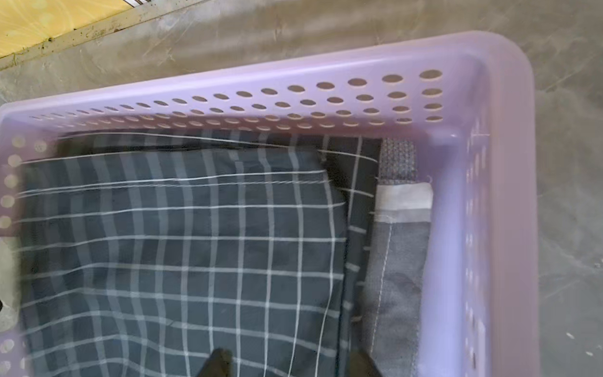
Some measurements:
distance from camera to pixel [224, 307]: 189 mm
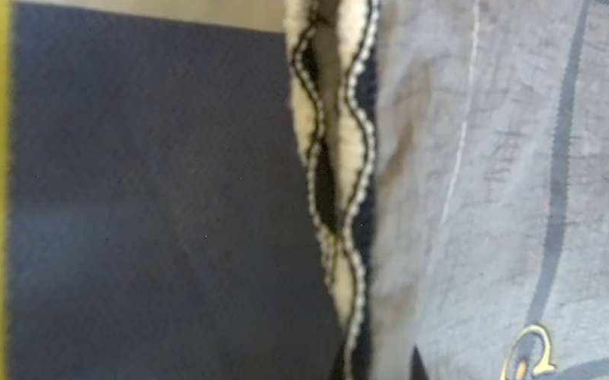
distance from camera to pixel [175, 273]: 114 mm
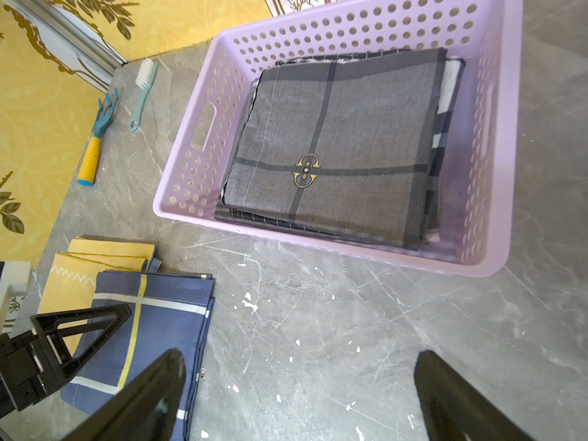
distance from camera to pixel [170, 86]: 509 mm
